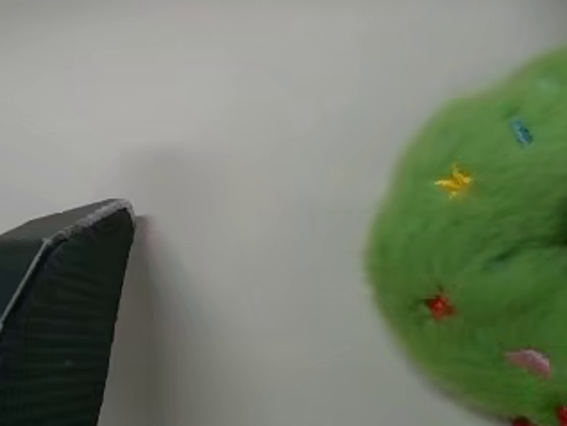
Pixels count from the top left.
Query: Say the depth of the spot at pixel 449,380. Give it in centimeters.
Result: 10.0
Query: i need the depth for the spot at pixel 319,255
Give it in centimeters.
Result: 10.7
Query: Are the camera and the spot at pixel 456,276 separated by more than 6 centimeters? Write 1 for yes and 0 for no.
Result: 1
